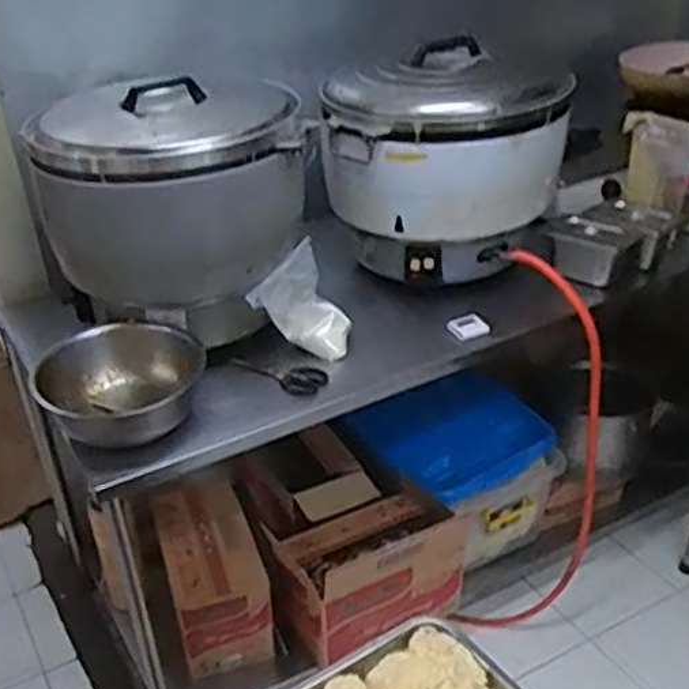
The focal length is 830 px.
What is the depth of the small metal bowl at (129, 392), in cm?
138.9
